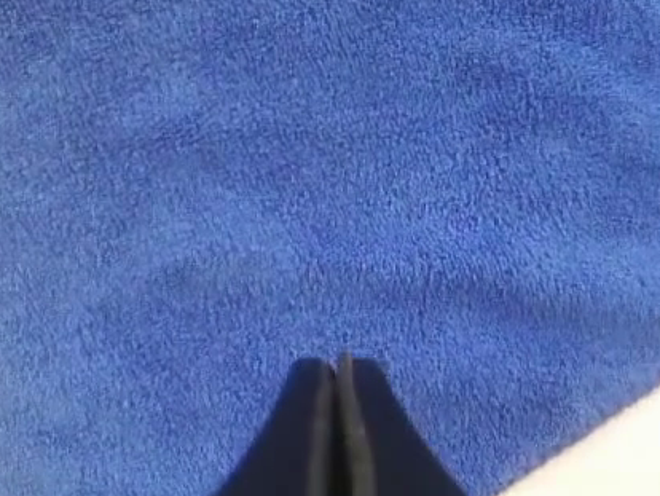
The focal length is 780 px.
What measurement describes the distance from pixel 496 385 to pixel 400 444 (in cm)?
9.8

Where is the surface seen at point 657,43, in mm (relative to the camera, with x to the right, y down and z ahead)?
(78, -48, 186)

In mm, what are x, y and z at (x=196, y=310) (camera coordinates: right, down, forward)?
(-29, 13, 170)

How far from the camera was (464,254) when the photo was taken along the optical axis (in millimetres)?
180

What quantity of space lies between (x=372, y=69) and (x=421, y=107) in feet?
0.05

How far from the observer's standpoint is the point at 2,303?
16.2 centimetres

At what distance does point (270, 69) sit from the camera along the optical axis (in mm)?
170

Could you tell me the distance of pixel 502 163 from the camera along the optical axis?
18.0 centimetres

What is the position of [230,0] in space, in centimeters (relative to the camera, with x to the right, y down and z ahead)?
(-2.1, -5.3, 16.6)

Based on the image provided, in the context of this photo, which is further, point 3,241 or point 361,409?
point 3,241

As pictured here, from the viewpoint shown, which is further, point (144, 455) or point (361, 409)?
point (144, 455)

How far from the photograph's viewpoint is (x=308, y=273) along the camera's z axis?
0.568 ft

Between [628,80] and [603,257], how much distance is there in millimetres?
42

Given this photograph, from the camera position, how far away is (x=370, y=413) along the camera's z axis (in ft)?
0.32

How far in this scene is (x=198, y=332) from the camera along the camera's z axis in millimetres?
170

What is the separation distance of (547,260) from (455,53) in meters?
0.05

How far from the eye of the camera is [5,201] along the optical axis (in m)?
0.16

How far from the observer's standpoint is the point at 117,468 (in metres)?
0.17

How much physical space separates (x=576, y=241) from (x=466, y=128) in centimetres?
3.7

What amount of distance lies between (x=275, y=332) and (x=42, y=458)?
0.178 feet

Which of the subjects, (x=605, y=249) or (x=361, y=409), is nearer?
(x=361, y=409)
